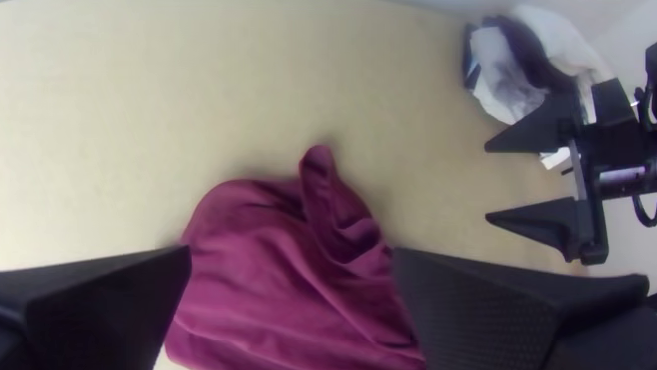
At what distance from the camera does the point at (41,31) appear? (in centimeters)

It's 25.5 cm away.

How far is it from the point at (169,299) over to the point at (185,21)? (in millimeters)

365 mm or so.

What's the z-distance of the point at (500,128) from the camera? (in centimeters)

It's roughly 58.9 cm from the lens.

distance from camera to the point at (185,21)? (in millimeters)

The camera is 348 mm from the point at (185,21).

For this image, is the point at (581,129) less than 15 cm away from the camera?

nope

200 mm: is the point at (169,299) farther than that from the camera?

nope

